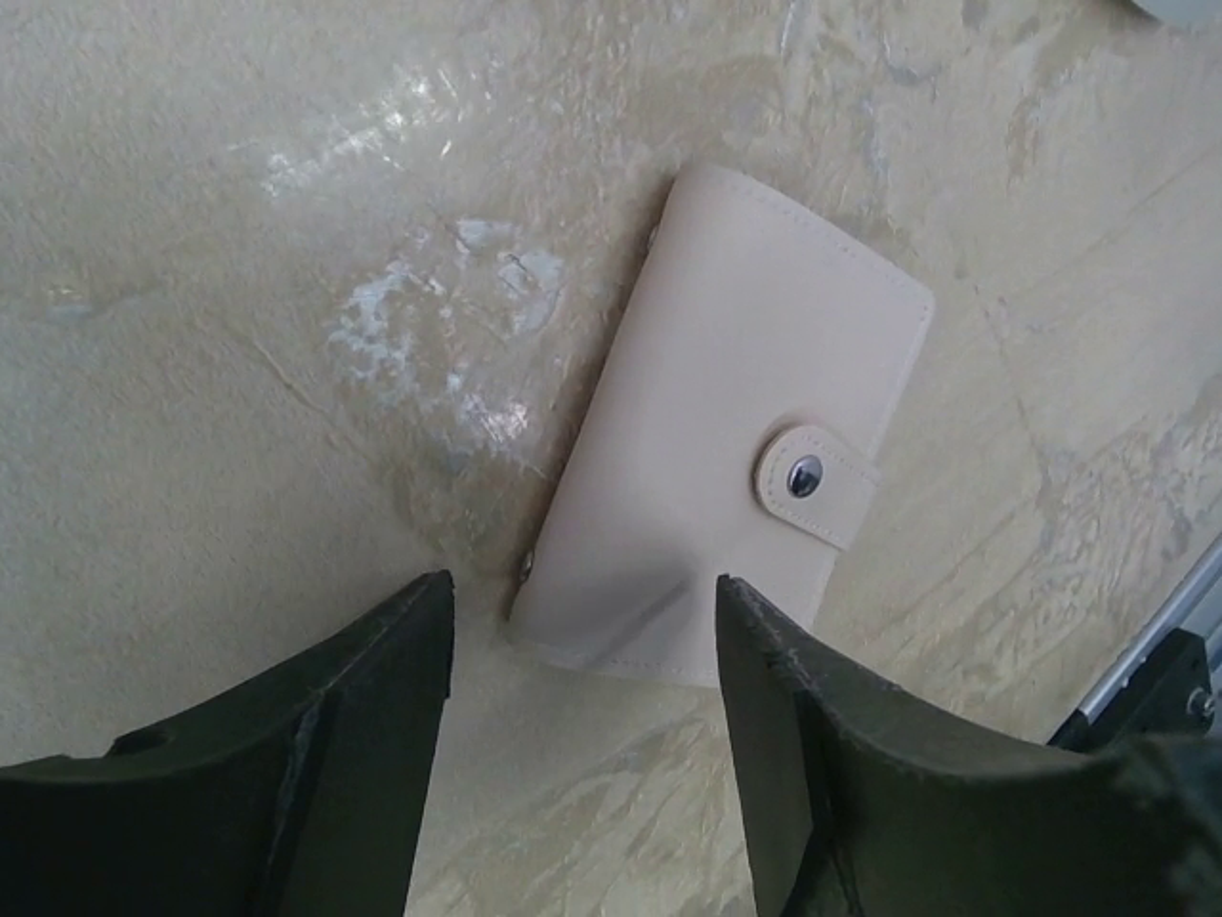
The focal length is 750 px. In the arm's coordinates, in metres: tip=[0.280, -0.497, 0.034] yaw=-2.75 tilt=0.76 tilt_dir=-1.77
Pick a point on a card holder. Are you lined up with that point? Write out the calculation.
Card holder: at (770, 339)
Going straight down, the gripper lands at: (580, 586)
Error right in the picture ~ 0.042 m
Error up in the picture ~ 0.047 m
Picture right, in the arm's axes = (cos(yaw), sin(yaw)) = (cos(-2.75), sin(-2.75)) = (-0.924, -0.382)
Picture up, in the arm's axes = (-sin(yaw), cos(yaw)) = (0.382, -0.924)
Move = error right * picture right + error up * picture up = 0.042 * (-0.924, -0.382) + 0.047 * (0.382, -0.924) = (-0.021, -0.059) m
Target = tip + move = (0.280, -0.497) + (-0.021, -0.059) = (0.259, -0.556) m
Length of the move = sqrt((-0.021)**2 + (-0.059)**2) = 0.063 m
Lined up (within 0.02 m)? 0.063 >= 0.02, so no
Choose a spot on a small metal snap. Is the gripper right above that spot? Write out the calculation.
Small metal snap: at (804, 482)
Going straight down, the gripper lands at: (580, 586)
Error right in the picture ~ 0.052 m
Error up in the picture ~ 0.016 m
Picture right, in the arm's axes = (cos(yaw), sin(yaw)) = (cos(-2.75), sin(-2.75)) = (-0.924, -0.382)
Picture up, in the arm's axes = (-sin(yaw), cos(yaw)) = (0.382, -0.924)
Move = error right * picture right + error up * picture up = 0.052 * (-0.924, -0.382) + 0.016 * (0.382, -0.924) = (-0.042, -0.035) m
Target = tip + move = (0.280, -0.497) + (-0.042, -0.035) = (0.238, -0.532) m
Length of the move = sqrt((-0.042)**2 + (-0.035)**2) = 0.055 m
Lined up (within 0.02 m)? 0.055 >= 0.02, so no
